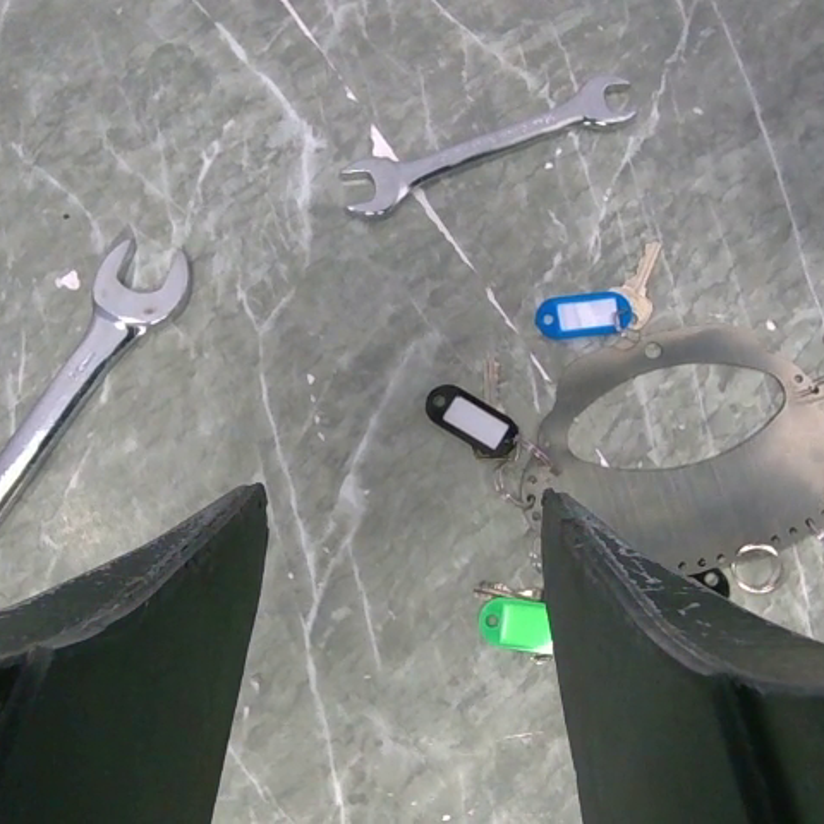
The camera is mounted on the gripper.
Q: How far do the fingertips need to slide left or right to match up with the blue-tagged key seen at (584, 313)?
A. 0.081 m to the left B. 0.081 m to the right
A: B
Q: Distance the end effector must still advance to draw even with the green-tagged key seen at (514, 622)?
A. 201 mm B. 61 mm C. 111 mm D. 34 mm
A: B
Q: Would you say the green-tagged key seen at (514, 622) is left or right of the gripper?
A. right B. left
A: A
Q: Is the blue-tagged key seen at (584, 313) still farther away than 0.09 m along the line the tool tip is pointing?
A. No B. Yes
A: B
